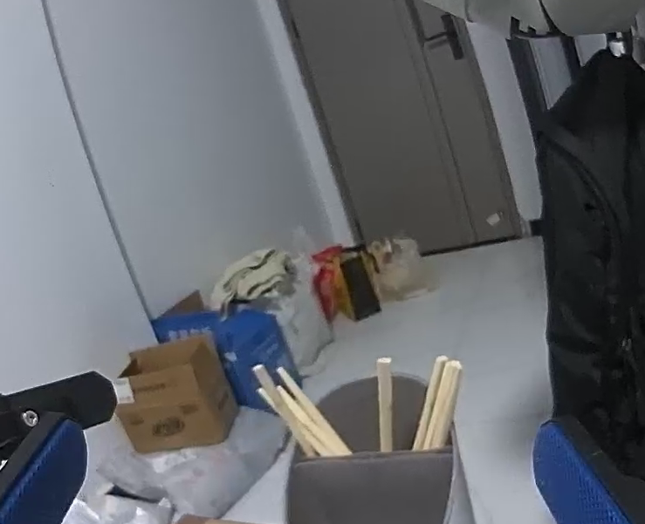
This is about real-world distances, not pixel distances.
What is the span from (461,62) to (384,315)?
1186 mm

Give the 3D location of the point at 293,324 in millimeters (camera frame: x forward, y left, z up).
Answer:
(1670, 89, -195)

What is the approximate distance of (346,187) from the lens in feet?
8.830

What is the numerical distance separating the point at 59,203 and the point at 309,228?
1.375 meters

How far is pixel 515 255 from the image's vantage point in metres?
2.190

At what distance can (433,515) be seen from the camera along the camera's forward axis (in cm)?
29.2

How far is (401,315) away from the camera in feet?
6.535

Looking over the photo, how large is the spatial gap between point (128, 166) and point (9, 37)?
0.541m

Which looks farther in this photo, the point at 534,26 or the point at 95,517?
the point at 95,517

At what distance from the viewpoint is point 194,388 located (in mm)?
1191

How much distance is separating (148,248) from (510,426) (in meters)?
1.113

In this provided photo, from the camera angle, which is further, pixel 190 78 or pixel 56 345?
pixel 190 78

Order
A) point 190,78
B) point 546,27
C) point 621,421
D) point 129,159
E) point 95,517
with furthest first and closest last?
point 190,78 > point 129,159 > point 95,517 > point 621,421 > point 546,27

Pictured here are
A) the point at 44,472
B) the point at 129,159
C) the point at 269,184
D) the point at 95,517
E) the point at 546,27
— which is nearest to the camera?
the point at 44,472

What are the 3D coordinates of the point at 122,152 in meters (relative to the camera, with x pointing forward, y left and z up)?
(1.510, 0.595, 0.328)

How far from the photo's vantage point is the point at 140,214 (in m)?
1.548

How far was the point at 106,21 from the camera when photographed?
1.505 metres

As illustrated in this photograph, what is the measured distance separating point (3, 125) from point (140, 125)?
0.521 m

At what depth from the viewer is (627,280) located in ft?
1.207

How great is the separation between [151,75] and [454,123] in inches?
53.90

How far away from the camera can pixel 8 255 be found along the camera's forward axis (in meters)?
1.110

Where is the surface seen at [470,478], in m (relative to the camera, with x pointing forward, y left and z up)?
(1.021, -0.307, -0.446)

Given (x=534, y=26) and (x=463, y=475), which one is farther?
(x=534, y=26)
